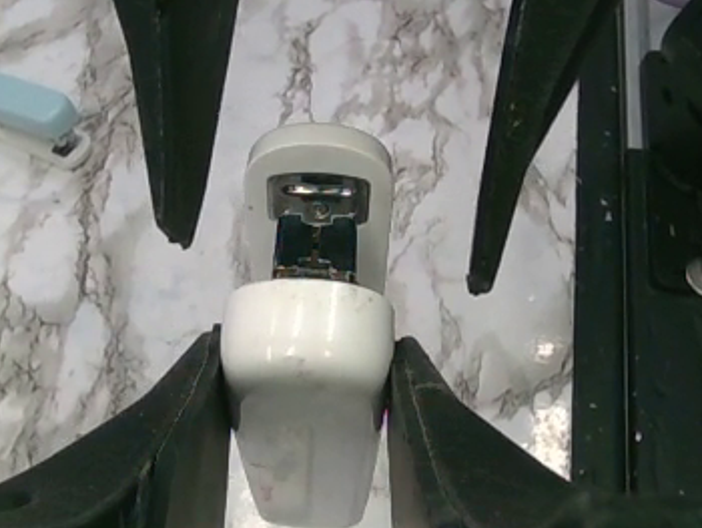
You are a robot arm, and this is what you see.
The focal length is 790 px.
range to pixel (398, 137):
54.8 cm.
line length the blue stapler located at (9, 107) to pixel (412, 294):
28.3 cm.
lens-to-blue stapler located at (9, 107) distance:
49.9 cm.
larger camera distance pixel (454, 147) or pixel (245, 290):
Pixel (454, 147).
